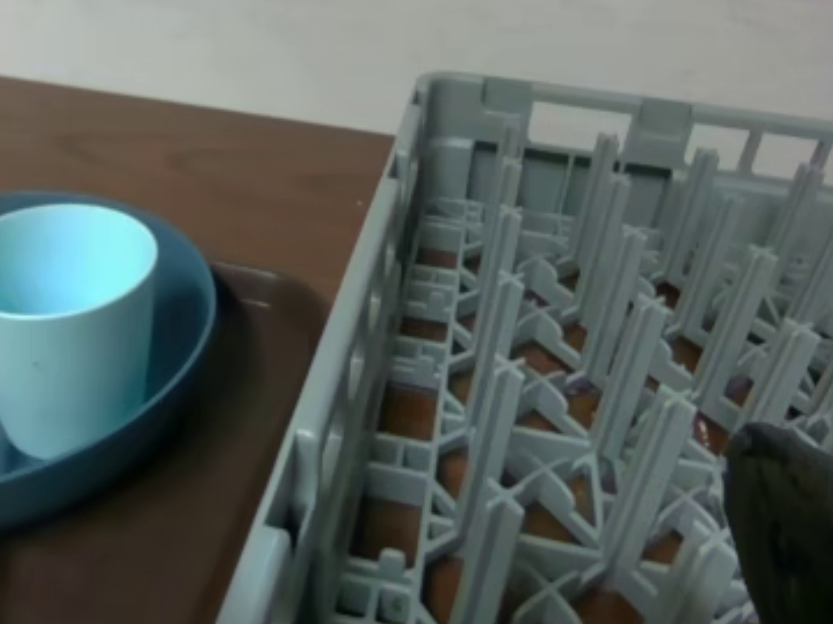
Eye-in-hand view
Measure the sideways offset of the brown tray at <117, 569> from the jaws. Reply in plain English.
Answer:
About 8.0 cm left, I think.
fingertips to the brown tray at <117, 569>, forward component along the tool axis only? Reply in plain English.
Answer:
12.0 cm more.
